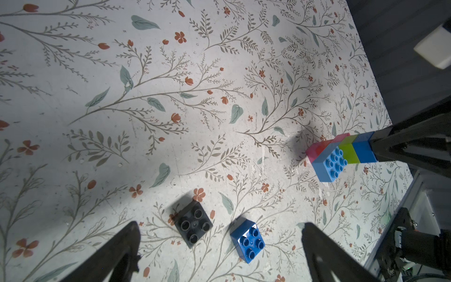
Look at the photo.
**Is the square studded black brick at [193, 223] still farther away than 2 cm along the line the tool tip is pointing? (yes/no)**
Yes

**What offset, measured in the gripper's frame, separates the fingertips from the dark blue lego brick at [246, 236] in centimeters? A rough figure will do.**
3 to the right, 10 down, 6 forward

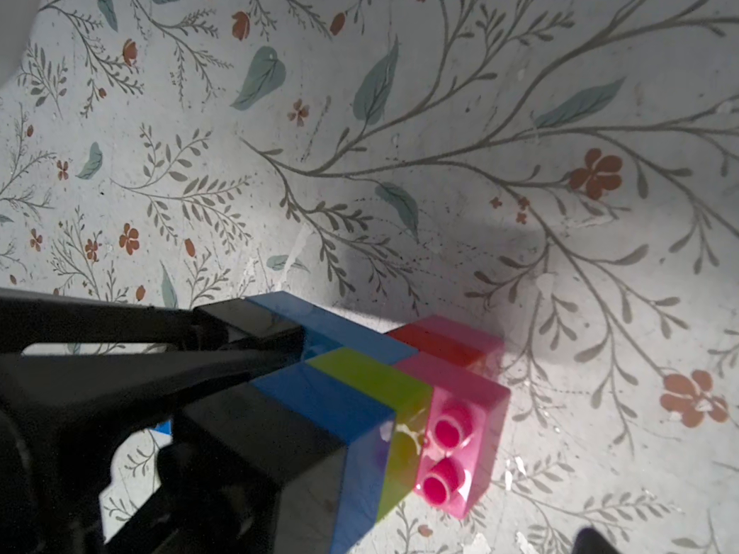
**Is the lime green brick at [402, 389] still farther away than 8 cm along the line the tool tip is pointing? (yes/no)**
No

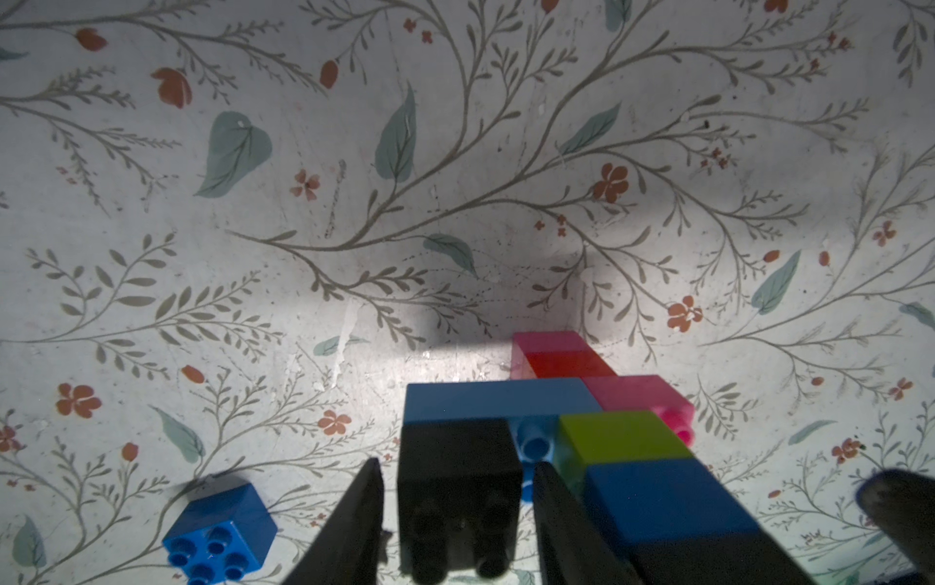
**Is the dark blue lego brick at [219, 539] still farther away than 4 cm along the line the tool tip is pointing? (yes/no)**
No

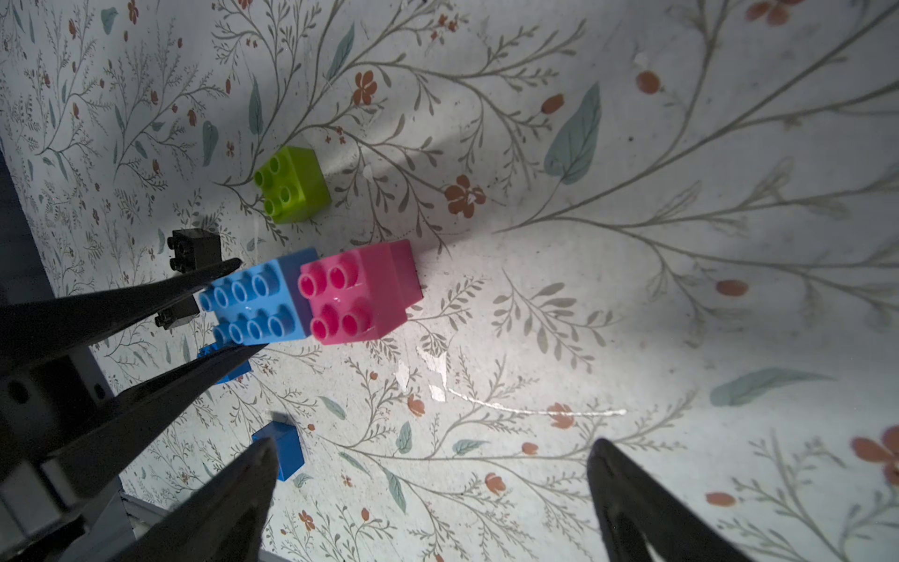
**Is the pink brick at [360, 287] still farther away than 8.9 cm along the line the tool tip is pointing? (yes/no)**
No

